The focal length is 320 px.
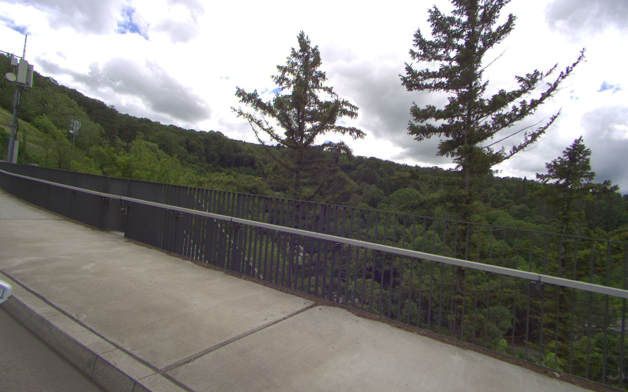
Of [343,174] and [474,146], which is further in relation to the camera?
[343,174]

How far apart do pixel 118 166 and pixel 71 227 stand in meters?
5.84

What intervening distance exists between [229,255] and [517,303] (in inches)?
453

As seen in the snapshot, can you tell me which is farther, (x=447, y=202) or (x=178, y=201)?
(x=447, y=202)

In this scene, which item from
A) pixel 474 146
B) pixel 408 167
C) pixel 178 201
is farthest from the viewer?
pixel 408 167

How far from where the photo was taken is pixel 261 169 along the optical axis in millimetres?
15778

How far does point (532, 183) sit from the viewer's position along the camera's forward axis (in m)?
9.58

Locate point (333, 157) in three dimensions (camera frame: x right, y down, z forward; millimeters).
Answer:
(829, -2128, 15065)

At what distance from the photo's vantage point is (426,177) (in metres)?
12.3

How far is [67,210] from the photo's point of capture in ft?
30.2

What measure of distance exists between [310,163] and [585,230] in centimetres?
1006

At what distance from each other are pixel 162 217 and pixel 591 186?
10.2 m

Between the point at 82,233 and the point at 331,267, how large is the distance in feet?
30.9

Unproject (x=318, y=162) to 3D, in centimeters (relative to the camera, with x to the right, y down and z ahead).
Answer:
(14, -186, 1480)

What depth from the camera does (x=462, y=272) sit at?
1009cm

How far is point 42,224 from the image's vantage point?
7.92 meters

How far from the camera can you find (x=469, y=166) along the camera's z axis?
33.9 feet

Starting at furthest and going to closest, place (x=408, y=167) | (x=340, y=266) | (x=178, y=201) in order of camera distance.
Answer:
1. (x=340, y=266)
2. (x=408, y=167)
3. (x=178, y=201)

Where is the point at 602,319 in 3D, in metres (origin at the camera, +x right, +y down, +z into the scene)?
(7.58, 2.91, 8.50)

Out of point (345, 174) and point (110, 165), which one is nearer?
point (110, 165)

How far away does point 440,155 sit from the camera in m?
13.3

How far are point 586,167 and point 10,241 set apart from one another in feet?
42.2

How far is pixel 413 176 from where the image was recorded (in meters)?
12.6
